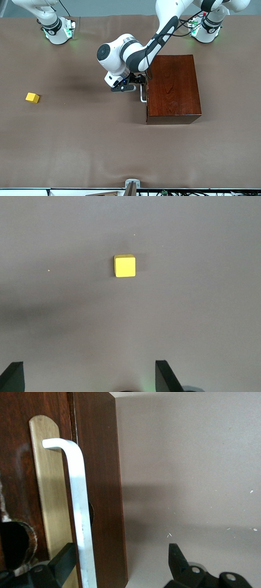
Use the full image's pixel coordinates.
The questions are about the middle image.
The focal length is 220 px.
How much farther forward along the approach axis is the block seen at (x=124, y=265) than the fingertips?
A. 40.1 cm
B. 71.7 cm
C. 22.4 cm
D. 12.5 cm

A. 40.1 cm

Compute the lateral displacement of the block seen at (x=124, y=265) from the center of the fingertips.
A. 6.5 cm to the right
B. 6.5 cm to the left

A. 6.5 cm to the right

